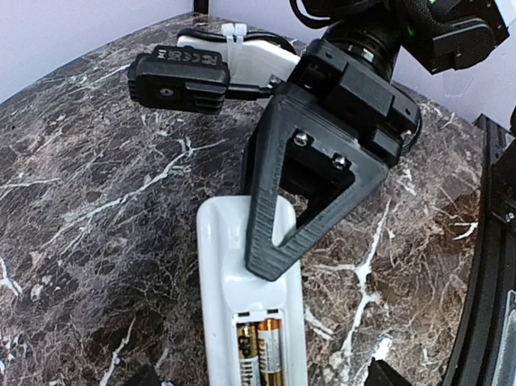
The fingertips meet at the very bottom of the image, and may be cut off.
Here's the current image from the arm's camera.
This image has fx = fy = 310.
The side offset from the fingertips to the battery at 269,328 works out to 0.3 cm to the right.
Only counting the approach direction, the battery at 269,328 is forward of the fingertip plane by 3.9 cm.
